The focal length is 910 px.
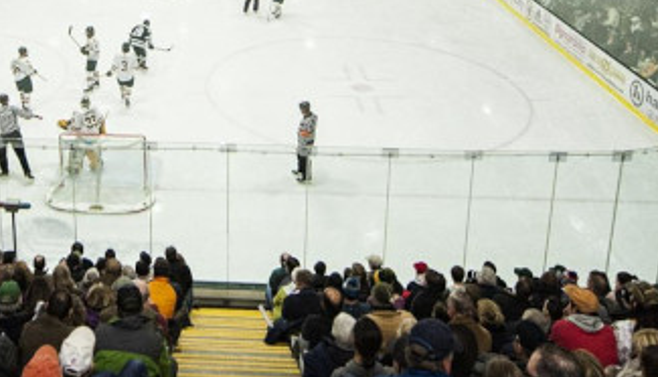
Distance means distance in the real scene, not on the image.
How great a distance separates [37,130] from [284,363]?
834cm

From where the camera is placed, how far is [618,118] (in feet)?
52.2

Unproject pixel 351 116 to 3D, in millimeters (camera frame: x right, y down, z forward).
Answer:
(325, -1178, 15169)

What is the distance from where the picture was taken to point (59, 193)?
1088 cm

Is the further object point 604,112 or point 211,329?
point 604,112

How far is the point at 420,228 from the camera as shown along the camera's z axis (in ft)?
35.2

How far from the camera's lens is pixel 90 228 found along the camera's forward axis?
10.6m

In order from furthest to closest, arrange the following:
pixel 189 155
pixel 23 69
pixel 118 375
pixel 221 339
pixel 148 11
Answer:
pixel 148 11 → pixel 23 69 → pixel 189 155 → pixel 221 339 → pixel 118 375

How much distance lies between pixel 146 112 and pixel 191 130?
42.9 inches

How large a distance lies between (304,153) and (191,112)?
564cm

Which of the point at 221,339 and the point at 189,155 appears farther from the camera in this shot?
the point at 189,155

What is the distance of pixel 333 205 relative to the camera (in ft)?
35.7

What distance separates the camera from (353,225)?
10.9 m

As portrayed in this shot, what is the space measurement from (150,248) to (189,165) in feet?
3.44

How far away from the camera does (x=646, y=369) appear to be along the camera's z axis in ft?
14.6

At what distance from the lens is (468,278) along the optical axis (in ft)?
29.3

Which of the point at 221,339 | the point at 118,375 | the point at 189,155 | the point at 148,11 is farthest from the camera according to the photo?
the point at 148,11

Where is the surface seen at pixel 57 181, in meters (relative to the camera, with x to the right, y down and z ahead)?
(-3.35, -0.06, 10.97)

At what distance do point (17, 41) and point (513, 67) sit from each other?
1006 cm

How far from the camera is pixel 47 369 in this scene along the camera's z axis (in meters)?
3.31

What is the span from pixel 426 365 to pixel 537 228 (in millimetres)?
7128

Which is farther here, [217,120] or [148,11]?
[148,11]

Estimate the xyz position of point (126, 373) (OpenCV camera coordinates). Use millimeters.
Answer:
(-975, 894, 4389)
